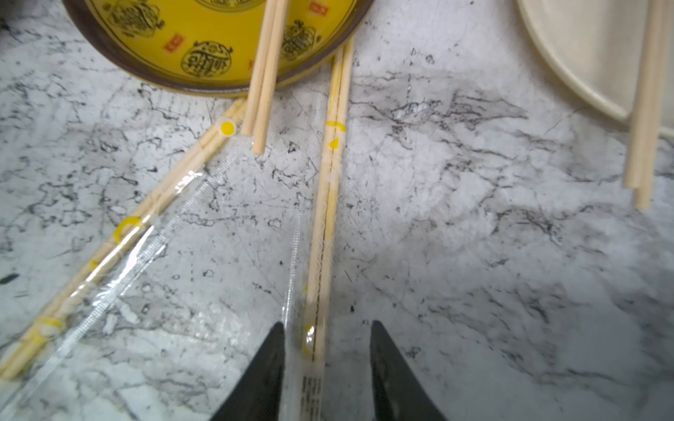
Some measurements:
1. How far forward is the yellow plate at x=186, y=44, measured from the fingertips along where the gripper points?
Looks like 7.5 cm.
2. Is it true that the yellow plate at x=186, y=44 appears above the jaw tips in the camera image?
Yes.
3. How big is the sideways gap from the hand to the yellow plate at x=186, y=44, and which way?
7.2 cm to the left.
